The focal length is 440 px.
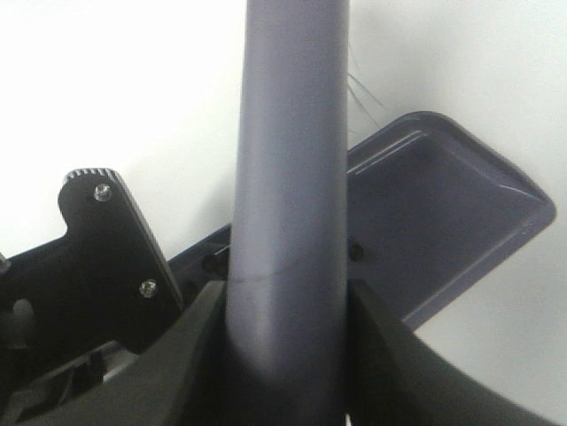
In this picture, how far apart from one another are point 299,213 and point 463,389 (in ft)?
0.152

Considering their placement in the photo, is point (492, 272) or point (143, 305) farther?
point (492, 272)

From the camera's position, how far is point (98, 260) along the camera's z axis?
162 mm

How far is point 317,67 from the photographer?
4.27 inches

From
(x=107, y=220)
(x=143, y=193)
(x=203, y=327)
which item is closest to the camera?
(x=203, y=327)

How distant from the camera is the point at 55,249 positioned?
0.532 ft

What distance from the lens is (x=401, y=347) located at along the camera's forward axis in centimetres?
8.4

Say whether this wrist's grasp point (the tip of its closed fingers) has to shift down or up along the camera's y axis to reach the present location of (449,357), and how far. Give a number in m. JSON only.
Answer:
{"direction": "down", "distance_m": 0.050}

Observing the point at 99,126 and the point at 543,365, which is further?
the point at 99,126

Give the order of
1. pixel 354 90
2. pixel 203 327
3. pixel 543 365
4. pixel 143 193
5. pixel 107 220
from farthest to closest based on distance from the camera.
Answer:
pixel 143 193 → pixel 354 90 → pixel 543 365 → pixel 107 220 → pixel 203 327

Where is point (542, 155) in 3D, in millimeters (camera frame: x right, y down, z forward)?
(135, -22, 233)

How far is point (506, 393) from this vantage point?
22.1cm

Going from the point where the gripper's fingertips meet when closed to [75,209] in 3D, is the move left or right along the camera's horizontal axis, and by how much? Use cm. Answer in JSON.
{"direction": "left", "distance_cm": 7.1}

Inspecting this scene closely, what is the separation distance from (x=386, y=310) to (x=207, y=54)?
0.780 feet

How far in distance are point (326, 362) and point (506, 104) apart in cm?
20.4

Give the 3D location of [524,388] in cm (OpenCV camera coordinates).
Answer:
(11.8, 9.4, 22.0)

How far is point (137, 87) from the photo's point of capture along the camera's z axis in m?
0.303

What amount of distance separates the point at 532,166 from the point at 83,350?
0.743 feet

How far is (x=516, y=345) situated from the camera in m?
0.224

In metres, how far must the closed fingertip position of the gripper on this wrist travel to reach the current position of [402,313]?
0.132

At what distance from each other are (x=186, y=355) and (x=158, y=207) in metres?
0.216

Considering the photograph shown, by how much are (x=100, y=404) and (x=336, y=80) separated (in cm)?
8.4

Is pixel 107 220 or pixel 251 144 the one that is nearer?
pixel 251 144

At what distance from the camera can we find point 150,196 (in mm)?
289

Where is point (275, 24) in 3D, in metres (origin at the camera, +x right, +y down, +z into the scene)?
(-0.002, -0.043, 0.111)

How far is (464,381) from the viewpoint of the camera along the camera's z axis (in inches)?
2.88

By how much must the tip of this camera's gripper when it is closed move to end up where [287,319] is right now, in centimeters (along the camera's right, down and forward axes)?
(0.1, -0.5, -2.7)
